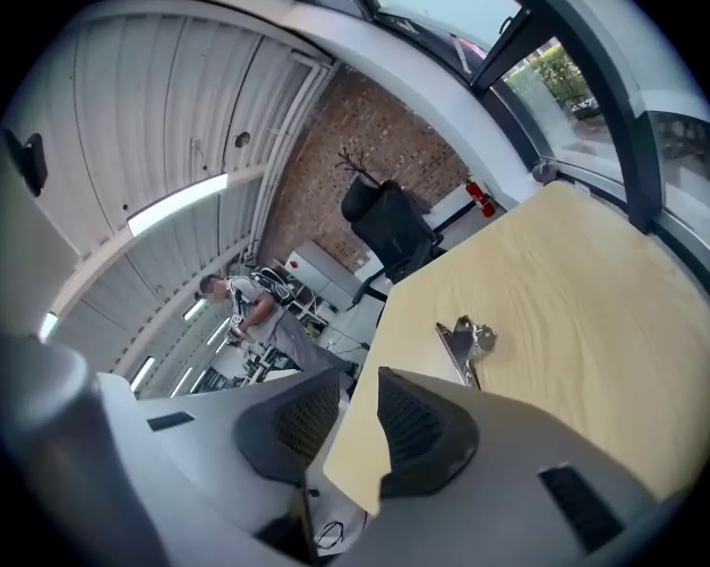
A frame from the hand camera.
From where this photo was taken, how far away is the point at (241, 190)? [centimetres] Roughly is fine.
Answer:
About 247 cm
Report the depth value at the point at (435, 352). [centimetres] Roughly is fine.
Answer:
About 29 cm
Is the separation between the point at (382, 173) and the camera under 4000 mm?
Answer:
Yes
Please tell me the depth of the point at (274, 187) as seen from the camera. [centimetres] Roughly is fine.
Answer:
About 265 cm
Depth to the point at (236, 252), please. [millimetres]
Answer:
About 3462 mm
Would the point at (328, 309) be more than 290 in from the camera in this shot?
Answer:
No
